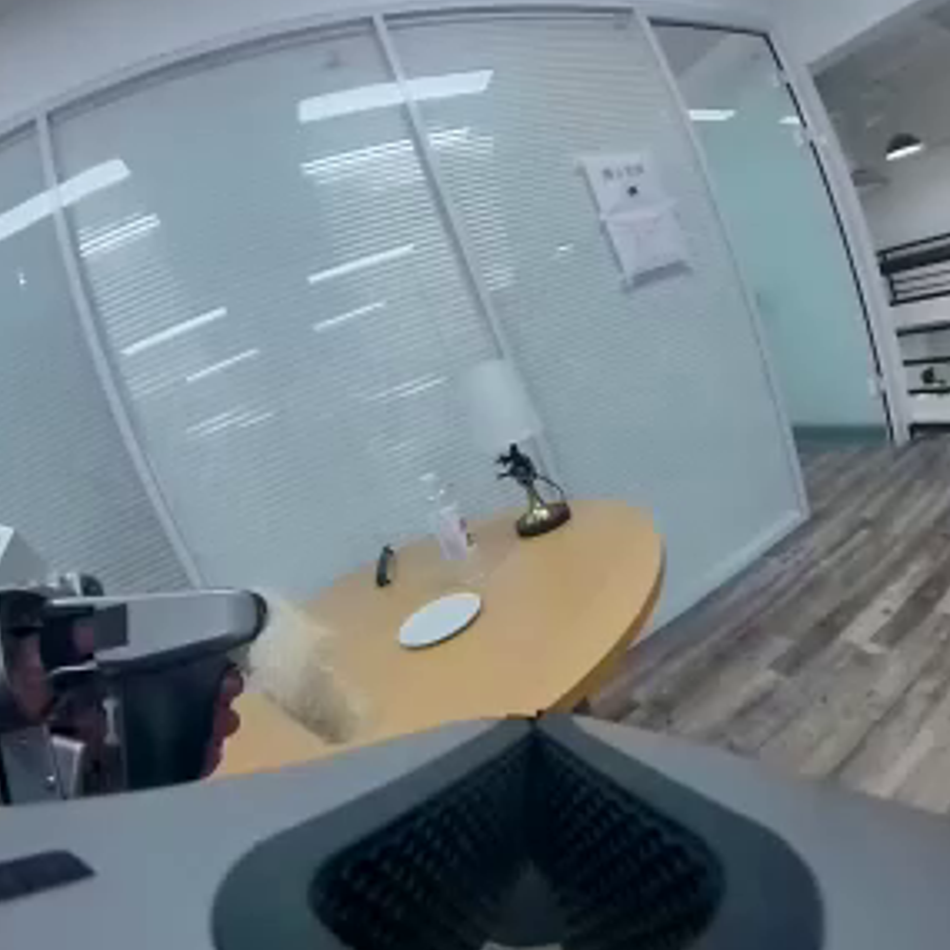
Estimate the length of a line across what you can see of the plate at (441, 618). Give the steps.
True size ≈ 15.9 cm
Edges: (398, 642), (482, 600)
Apparent size = √((482 − 398)² + (642 − 600)²) = 94 px
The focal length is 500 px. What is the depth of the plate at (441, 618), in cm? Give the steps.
Depth = focal length × true size ÷ apparent size = 500 × 15.9 ÷ 94 = 84.6 cm
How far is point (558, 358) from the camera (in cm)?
165.4
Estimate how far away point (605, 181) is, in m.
1.687
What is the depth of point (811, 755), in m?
1.069
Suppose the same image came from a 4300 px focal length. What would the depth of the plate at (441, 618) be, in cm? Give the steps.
Depth = focal length × true size ÷ apparent size = 4300 × 15.9 ÷ 94 = 727.3 cm
